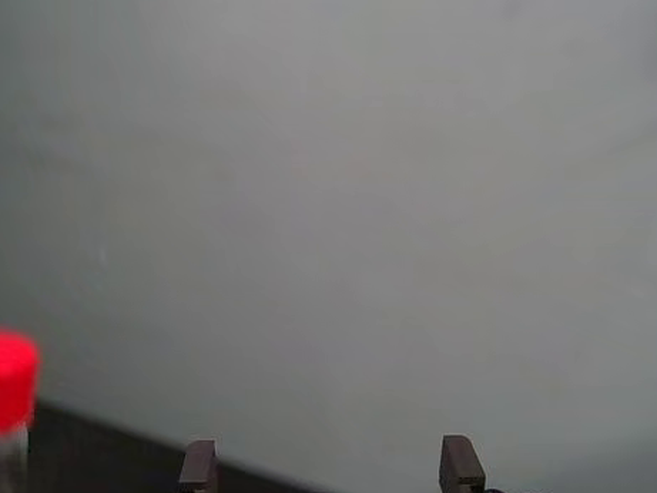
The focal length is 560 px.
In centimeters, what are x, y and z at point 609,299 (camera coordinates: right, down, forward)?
(33.2, 6.3, 68.5)

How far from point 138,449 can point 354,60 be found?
48.3cm

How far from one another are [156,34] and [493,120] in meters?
0.421

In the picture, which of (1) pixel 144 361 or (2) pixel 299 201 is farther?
(1) pixel 144 361

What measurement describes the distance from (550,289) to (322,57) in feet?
1.277

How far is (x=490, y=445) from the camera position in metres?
0.733

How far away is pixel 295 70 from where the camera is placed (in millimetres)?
675

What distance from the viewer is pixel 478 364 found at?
0.715 meters

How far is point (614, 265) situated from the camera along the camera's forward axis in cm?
67.7

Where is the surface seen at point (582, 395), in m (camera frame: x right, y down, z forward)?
(0.312, 0.184, 0.709)

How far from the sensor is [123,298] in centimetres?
74.9

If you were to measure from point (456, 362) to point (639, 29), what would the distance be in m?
0.429

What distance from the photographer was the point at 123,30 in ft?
2.252

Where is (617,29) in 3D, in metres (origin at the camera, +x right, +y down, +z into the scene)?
(0.314, -0.237, 0.630)

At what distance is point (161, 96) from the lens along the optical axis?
0.696 m

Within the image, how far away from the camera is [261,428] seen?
762 mm

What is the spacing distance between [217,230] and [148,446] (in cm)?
34.9

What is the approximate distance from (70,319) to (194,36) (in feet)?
1.377

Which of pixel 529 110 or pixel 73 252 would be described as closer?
pixel 529 110

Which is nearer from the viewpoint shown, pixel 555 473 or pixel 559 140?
pixel 559 140

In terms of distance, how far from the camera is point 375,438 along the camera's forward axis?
2.453 feet
